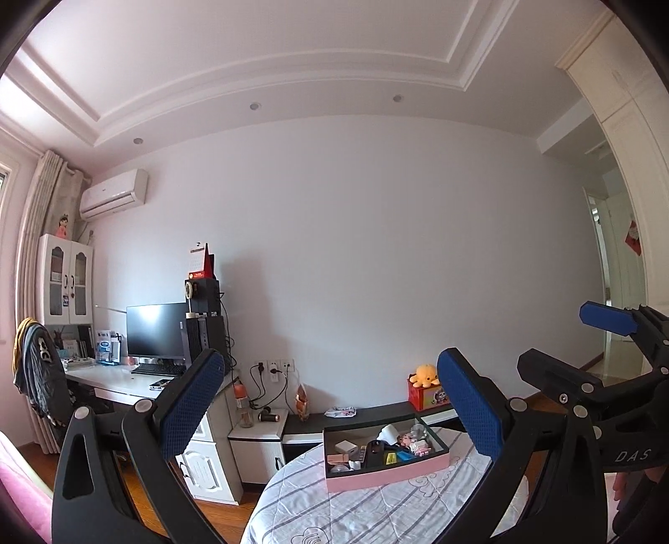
Input: is pixel (x=464, y=335) further away than 1m from cam
Output: yes
Input: What distance is there between pixel (x=465, y=202) and pixel (x=320, y=137), in meters?
Output: Just about 1.24m.
Input: What is the Euclidean distance between pixel (x=478, y=189) and pixel (x=464, y=335), in meters?
Output: It comes to 1.18m.
Input: what depth is pixel (x=116, y=349) at
(Unit: meters)
Output: Approximately 1.47m.
Input: Checking: how far is pixel (x=320, y=137) from my camera right now, in meters?
Output: About 1.79m.
Input: How far is pixel (x=478, y=189) from me, looking through this camera, in meters?
Output: 1.78m, roughly.
Input: Along the viewing direction, how far away is pixel (x=432, y=224), in meters?
Output: I'd estimate 1.72m.
Input: how far between pixel (x=526, y=324) and pixel (x=432, y=224)
(Unit: meters)
Output: I'd say 1.17m.
